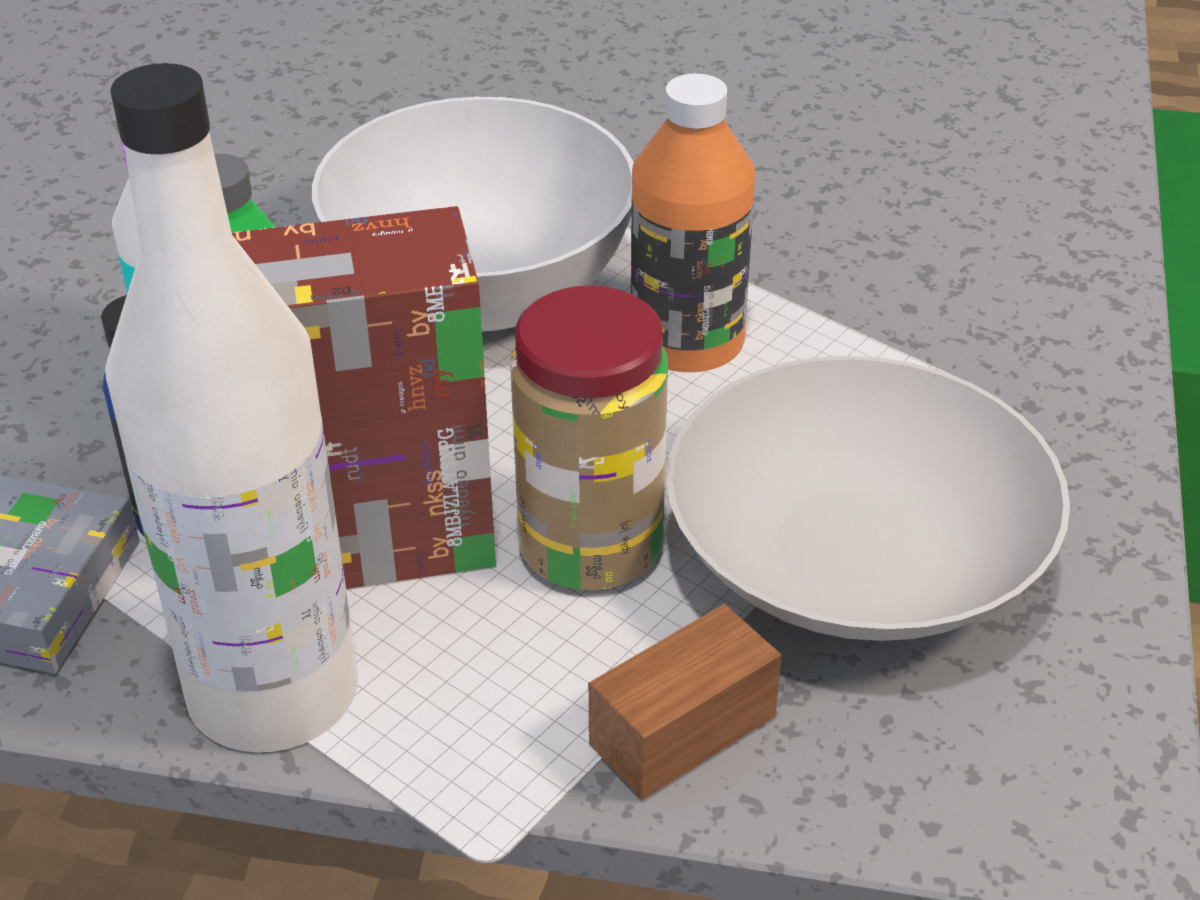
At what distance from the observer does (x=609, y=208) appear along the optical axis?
0.994m

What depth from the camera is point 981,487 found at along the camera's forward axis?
854 mm

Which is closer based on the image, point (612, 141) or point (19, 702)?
point (19, 702)

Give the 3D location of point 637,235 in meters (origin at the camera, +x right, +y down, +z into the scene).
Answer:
(0.019, -0.110, 0.910)

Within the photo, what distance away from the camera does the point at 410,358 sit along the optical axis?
0.746 metres

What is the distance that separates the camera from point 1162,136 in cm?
223.4

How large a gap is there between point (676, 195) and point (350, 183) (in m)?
0.217

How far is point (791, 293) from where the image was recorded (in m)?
1.002

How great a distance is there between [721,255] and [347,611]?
0.280 metres

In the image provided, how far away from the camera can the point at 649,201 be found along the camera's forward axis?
0.886m

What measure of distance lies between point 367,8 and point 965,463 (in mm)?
611

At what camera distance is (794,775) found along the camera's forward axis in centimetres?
74.9

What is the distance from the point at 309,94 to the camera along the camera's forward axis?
1.167 metres

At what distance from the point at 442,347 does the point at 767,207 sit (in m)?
0.377

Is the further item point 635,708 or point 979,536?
point 979,536

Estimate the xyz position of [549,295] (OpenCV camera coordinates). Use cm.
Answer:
(-2.2, -6.8, 77.7)

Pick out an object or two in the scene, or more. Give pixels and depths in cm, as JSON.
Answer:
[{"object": "jar", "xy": [589, 436], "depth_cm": 75.6}, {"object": "bottle", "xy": [224, 444], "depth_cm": 64.1}]

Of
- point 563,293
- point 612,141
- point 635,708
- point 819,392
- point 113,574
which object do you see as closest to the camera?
point 635,708
